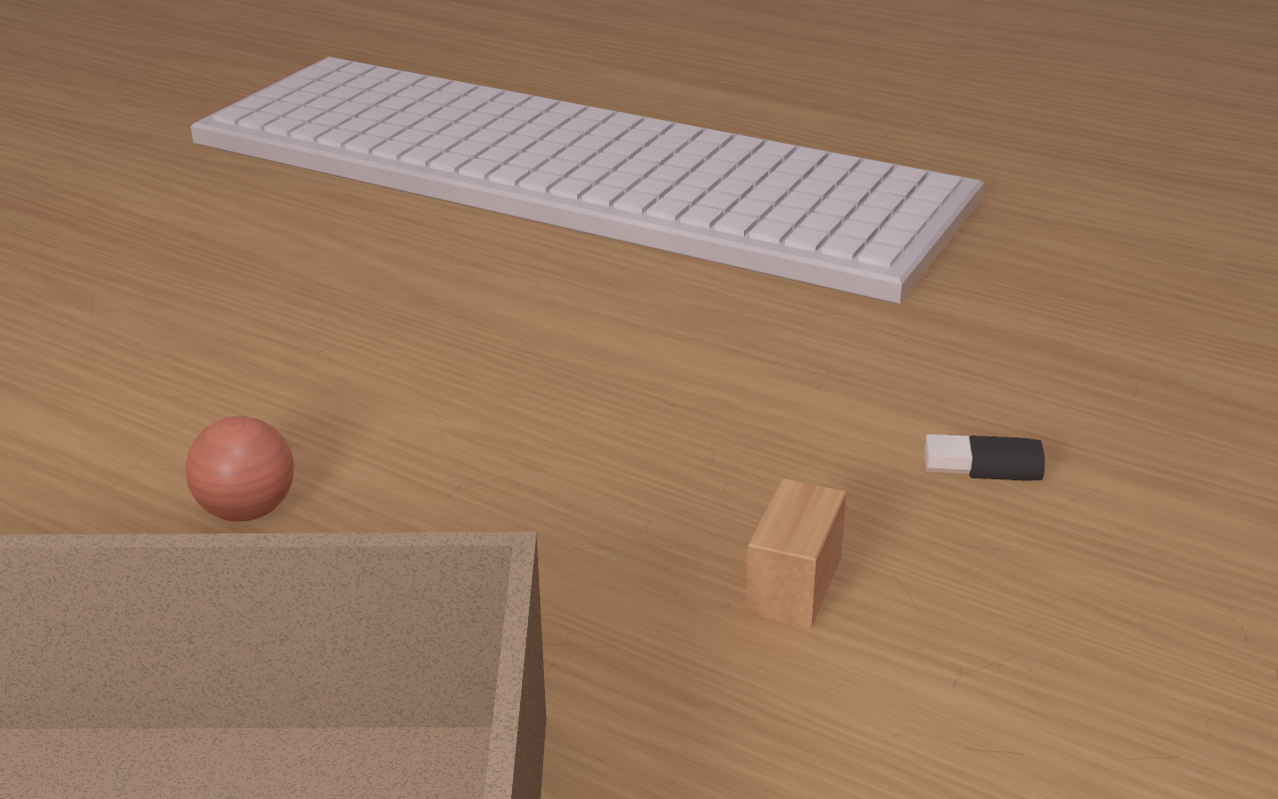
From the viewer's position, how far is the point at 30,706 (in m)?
0.48

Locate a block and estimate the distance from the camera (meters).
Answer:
(795, 552), 0.512 meters

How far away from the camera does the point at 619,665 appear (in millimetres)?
511

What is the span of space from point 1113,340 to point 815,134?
0.885ft

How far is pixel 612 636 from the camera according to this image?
523mm

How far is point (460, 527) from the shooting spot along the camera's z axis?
57.7 centimetres

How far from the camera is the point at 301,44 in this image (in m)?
1.04

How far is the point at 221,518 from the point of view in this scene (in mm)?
583

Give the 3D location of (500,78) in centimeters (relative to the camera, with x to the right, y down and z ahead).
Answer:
(-8.9, -20.7, 98.5)

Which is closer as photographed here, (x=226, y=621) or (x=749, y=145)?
(x=226, y=621)

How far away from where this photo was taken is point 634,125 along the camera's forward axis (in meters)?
0.87

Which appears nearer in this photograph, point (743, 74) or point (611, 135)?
point (611, 135)

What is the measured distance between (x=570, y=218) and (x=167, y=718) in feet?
1.25

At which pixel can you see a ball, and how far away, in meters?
(240, 468), 0.557 meters

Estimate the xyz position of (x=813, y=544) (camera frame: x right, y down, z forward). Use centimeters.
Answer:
(5.9, 4.9, 51.6)

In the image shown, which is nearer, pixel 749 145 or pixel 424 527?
pixel 424 527

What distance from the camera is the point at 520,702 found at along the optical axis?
0.39 m

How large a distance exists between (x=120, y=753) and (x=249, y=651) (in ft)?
0.18

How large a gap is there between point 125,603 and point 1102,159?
618 millimetres
